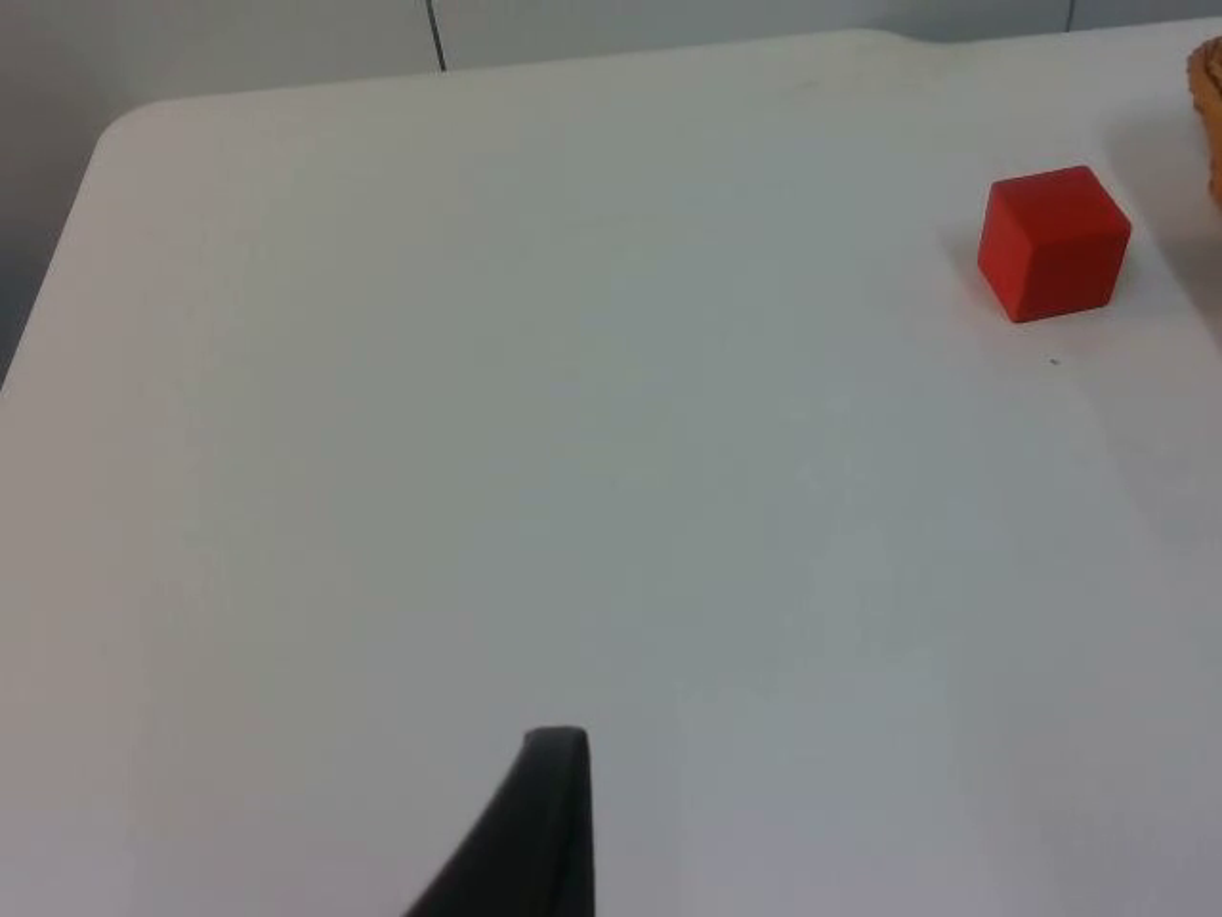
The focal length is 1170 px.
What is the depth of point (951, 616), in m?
0.459
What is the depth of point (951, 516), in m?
0.490
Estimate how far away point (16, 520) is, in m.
0.528
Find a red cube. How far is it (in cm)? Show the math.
Position in the image: (1051, 241)
Edge pixels: (978, 258), (1130, 229)
Span in pixels = sqrt((1130 - 978)^2 + (258 - 229)^2) = 155 px
True span ≈ 7.1 cm
Depth = focal length * true span / span in pixels = 1170 * 7.1 / 155 = 53.6 cm
